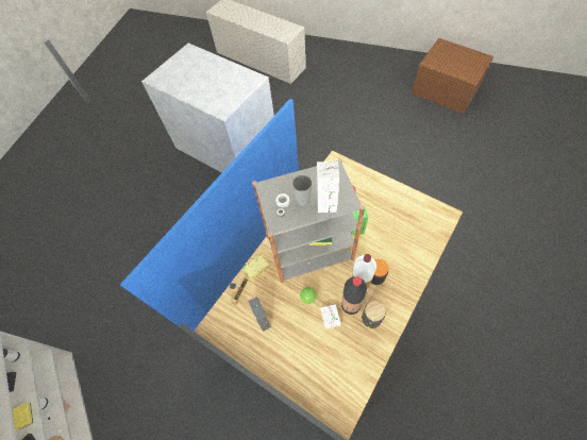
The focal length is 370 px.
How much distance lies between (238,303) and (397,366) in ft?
3.392

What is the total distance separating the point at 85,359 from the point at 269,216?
1.649 m

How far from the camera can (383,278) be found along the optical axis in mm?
1583

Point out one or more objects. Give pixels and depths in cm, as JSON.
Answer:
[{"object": "box", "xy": [331, 317], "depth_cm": 155.8}, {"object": "bottle", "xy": [353, 294], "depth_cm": 137.8}]

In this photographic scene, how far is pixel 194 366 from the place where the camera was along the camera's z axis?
2126mm

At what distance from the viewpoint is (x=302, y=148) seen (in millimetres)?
2881

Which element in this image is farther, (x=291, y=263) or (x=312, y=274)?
(x=312, y=274)

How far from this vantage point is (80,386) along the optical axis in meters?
2.116

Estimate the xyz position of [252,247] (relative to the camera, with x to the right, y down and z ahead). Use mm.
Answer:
(-264, 176, 2388)

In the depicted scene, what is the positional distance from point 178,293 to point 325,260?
764 millimetres

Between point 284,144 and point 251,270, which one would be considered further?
point 284,144

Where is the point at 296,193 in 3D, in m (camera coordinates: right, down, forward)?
(0.010, -0.090, 1.264)

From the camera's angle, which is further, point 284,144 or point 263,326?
point 284,144

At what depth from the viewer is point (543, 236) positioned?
2380 mm

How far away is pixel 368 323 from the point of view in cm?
150.4

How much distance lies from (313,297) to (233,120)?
4.070 feet

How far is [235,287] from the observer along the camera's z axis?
1.683 meters

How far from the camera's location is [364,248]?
1.740 meters
